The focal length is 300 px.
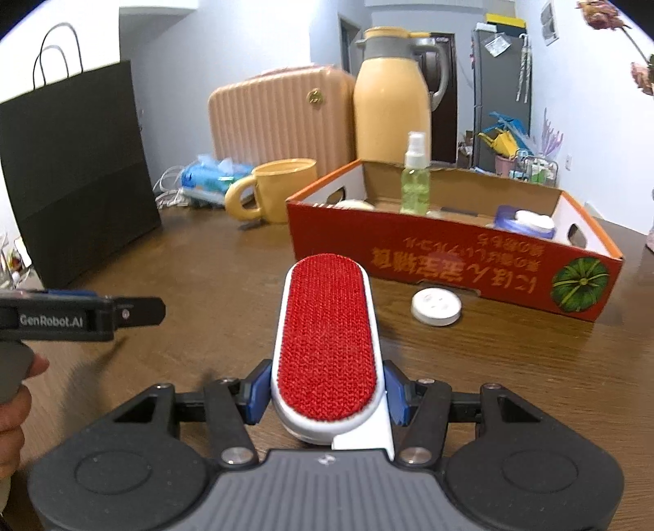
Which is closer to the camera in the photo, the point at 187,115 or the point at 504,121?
the point at 504,121

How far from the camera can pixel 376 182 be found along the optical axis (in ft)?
1.505

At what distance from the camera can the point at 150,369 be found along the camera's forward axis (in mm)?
212

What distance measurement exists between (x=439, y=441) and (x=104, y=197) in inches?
21.14

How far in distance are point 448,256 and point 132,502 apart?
0.261 m

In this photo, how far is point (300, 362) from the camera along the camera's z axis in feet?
0.422

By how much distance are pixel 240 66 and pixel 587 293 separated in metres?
3.322

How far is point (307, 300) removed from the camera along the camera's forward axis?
159 mm

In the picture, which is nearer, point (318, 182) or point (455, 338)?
point (455, 338)

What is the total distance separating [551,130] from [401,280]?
2257mm

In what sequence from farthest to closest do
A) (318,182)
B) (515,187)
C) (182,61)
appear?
(182,61), (515,187), (318,182)

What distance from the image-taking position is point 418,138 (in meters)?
0.283

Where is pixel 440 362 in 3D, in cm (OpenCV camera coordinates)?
(8.0, 4.7, 20.2)

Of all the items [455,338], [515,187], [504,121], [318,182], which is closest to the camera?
[455,338]

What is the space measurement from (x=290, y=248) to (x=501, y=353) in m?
0.258

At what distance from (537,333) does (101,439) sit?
28.0 centimetres

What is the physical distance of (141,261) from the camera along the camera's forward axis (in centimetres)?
37.8

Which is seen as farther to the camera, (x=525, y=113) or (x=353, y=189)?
(x=525, y=113)

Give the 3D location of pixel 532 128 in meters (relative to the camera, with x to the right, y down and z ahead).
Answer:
(1.801, -1.471, 1.929)

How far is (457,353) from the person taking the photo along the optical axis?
206 mm

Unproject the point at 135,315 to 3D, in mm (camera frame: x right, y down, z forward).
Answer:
(-111, 12, 150)

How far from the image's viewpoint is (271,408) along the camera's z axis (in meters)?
0.175

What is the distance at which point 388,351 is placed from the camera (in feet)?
0.708
